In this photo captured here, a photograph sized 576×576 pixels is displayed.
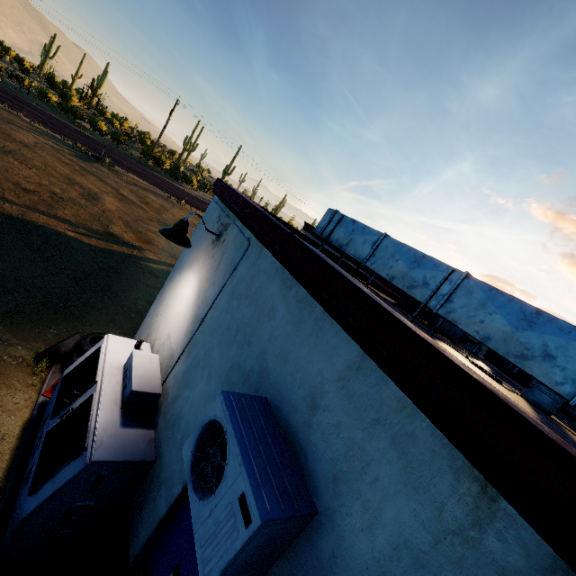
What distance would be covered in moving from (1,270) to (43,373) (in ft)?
11.8

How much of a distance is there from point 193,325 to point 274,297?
1576mm

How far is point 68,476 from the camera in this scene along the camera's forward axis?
107 inches

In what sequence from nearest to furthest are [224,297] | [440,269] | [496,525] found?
[496,525] < [440,269] < [224,297]

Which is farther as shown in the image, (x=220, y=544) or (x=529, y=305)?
(x=529, y=305)

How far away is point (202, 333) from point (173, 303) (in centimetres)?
145

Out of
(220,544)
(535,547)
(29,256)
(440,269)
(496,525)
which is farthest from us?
(29,256)

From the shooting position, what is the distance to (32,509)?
2.70 meters

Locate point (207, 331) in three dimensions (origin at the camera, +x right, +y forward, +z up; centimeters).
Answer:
(-92, 329, -50)

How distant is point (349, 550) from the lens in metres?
1.35

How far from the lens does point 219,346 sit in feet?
9.75

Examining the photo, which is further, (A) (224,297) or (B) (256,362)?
(A) (224,297)

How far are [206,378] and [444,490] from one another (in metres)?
2.29

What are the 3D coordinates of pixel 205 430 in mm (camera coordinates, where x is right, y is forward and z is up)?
(-524, 1834, -908)

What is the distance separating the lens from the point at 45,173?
13.4 meters

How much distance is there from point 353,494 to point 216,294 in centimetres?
254

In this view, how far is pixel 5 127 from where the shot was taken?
1570 centimetres

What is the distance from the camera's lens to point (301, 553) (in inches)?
59.8

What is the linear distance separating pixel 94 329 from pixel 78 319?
47cm

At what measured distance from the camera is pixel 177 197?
2631cm

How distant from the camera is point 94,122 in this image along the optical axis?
31297 millimetres

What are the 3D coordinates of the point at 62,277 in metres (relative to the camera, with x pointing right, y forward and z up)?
(-6.01, 7.68, 0.28)

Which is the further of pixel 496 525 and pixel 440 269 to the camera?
pixel 440 269
